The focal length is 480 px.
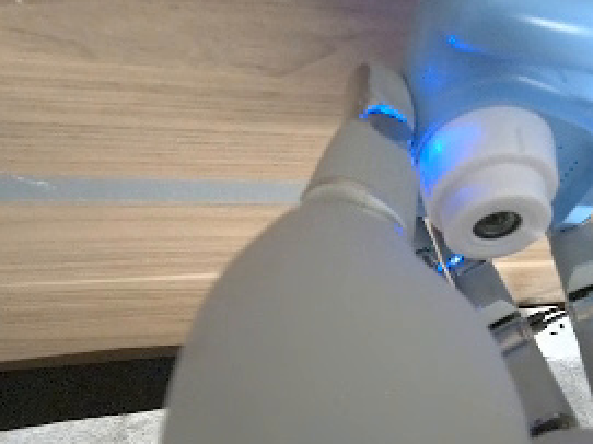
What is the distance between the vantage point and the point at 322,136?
0.777ft

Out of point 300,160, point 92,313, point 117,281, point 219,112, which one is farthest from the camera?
point 92,313

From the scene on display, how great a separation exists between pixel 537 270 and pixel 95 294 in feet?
1.109

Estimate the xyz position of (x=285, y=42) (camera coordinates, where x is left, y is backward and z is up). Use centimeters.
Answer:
(0.1, -19.4, 5.8)

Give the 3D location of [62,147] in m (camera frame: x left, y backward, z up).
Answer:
(0.092, -0.240, 0.025)

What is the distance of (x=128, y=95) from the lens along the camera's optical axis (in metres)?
0.215

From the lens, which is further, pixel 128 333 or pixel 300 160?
pixel 128 333

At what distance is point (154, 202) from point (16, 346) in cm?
23.2

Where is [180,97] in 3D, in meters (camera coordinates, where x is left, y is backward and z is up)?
(0.041, -0.216, 0.042)

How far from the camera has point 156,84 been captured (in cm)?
21.0

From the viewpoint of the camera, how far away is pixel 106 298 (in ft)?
1.219

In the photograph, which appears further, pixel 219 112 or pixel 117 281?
pixel 117 281

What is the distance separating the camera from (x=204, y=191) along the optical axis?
270 mm

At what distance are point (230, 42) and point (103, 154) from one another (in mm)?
83

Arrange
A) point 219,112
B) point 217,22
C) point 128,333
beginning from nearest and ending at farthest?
1. point 217,22
2. point 219,112
3. point 128,333

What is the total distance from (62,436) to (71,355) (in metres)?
0.072

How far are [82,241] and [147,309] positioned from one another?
101 millimetres

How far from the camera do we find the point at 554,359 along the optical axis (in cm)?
47.0

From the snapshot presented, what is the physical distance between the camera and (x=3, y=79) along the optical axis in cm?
20.9

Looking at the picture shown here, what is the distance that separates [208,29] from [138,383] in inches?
14.07

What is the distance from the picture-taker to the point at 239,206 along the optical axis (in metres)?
0.283

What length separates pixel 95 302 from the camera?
0.377 m

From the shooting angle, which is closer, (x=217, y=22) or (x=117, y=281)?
(x=217, y=22)
